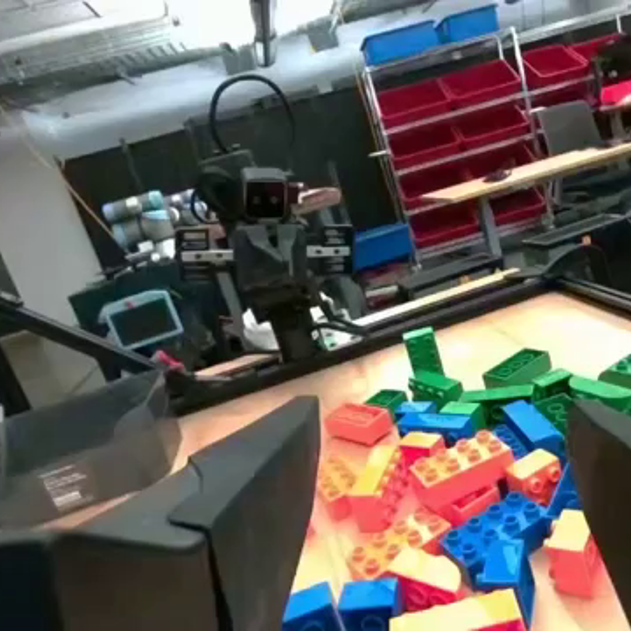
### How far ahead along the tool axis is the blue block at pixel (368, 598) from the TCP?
13.4 centimeters in the pointing direction.

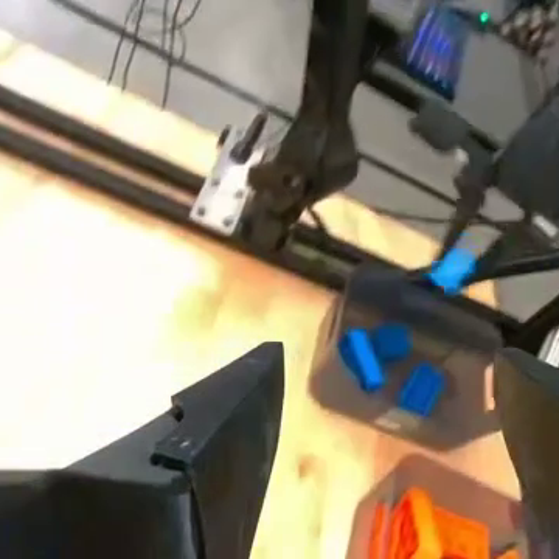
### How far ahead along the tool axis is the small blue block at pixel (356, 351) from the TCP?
36.7 centimeters in the pointing direction.

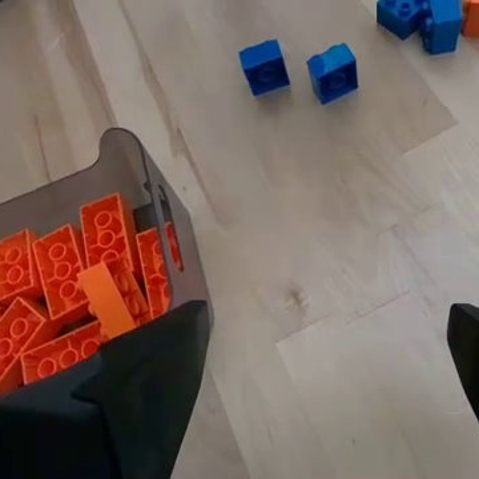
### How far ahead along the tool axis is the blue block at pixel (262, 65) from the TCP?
26.2 centimeters in the pointing direction.

